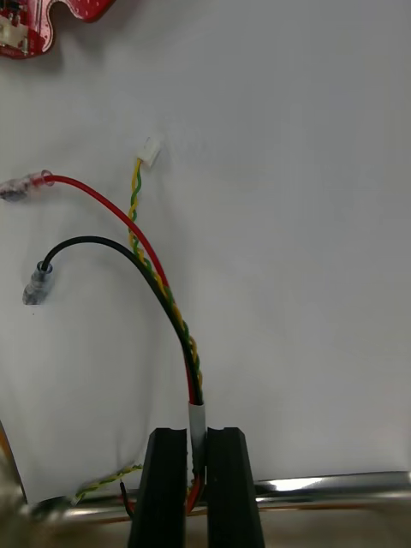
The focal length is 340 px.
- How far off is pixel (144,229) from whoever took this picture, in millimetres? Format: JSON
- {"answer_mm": 118}
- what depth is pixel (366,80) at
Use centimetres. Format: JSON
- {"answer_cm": 10.2}
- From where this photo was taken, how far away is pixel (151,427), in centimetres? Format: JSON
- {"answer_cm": 15.6}
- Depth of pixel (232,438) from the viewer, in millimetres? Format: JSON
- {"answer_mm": 100}
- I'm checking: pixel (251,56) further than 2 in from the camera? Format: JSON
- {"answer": true}
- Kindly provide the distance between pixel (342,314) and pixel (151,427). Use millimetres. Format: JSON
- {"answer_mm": 99}
